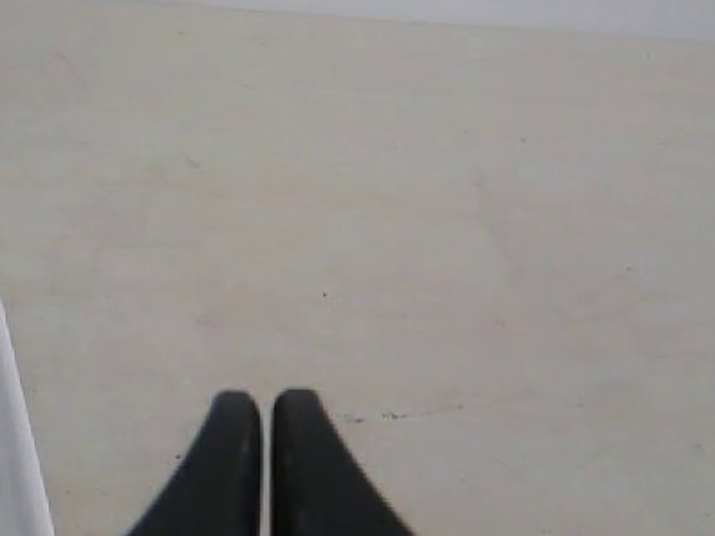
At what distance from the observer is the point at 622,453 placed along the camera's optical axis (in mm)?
362

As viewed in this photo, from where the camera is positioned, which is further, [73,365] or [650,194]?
[650,194]

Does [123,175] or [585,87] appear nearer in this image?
[123,175]

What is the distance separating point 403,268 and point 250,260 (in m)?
0.075

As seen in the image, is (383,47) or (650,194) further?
(383,47)

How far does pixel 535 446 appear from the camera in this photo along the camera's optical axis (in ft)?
1.177

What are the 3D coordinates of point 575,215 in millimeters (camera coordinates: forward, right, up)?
(490, 116, 29)

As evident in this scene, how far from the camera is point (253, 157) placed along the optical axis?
0.499 meters

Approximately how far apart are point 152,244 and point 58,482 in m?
0.141

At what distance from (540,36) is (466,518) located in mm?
450

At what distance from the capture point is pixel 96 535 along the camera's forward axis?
0.987ft

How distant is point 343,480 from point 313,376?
28.0 centimetres

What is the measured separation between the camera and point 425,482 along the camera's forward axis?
33.7cm

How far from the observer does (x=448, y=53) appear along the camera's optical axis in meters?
0.640

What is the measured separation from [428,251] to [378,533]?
368 millimetres

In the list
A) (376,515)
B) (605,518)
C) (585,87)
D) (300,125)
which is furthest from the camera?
(585,87)

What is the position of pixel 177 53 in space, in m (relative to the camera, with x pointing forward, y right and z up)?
(0.593, -0.122, 0.147)

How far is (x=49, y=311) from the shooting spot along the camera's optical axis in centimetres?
38.1

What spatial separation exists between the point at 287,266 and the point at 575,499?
6.45 inches

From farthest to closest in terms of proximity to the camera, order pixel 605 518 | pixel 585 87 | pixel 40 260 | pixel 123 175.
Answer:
1. pixel 585 87
2. pixel 123 175
3. pixel 40 260
4. pixel 605 518

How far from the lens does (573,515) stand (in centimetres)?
33.6

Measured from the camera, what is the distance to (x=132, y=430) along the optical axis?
337mm

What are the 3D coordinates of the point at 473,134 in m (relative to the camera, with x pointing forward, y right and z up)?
(0.549, 0.071, 0.082)
